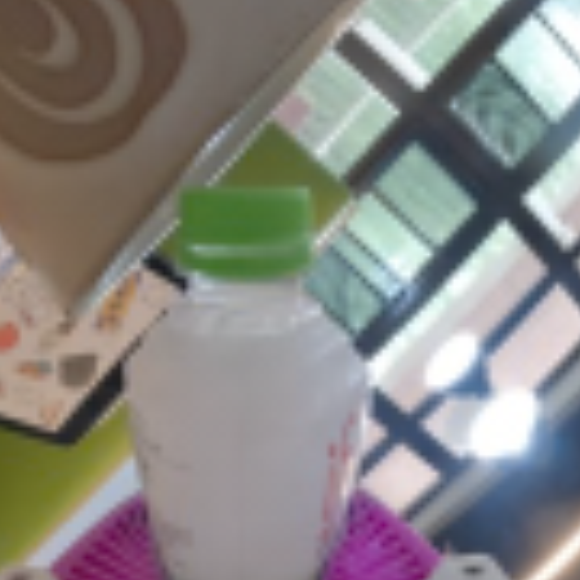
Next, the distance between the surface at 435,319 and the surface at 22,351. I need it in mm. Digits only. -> 2792
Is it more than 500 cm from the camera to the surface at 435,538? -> No.
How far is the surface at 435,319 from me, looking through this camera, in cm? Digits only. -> 309.8
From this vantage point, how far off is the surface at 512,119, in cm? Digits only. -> 278.6
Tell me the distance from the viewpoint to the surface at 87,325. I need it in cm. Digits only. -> 54.9
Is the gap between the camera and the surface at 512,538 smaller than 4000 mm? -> Yes.
